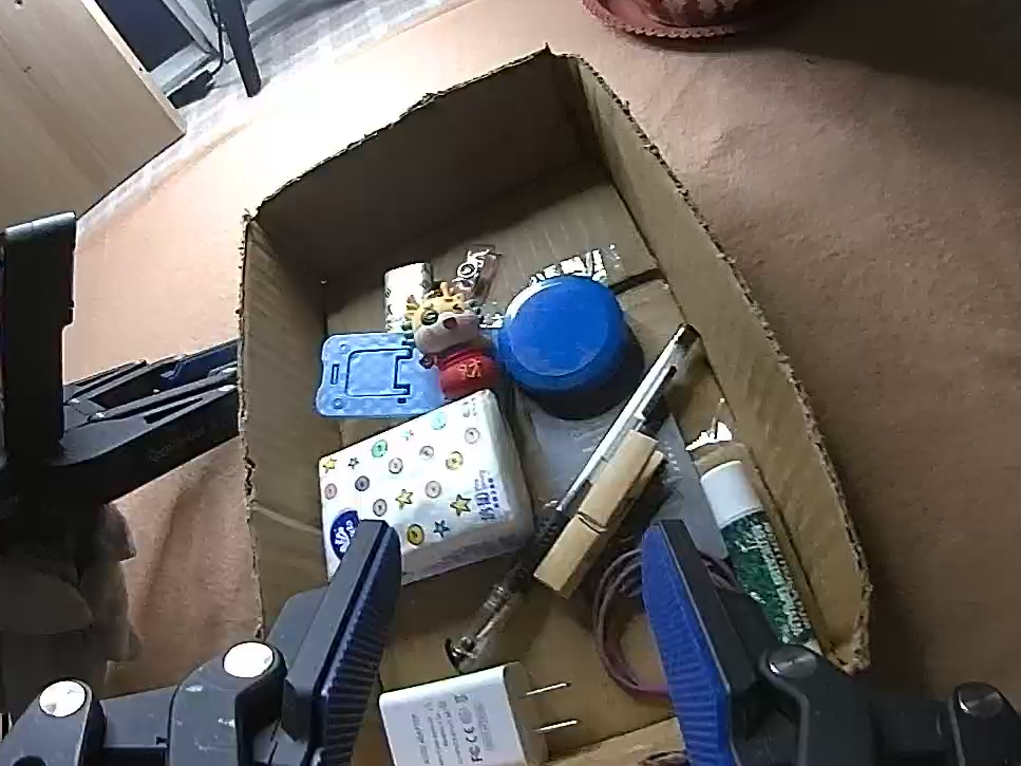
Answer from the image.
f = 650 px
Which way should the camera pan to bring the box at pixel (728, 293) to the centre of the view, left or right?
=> right
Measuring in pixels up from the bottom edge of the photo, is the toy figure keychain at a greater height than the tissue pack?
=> yes
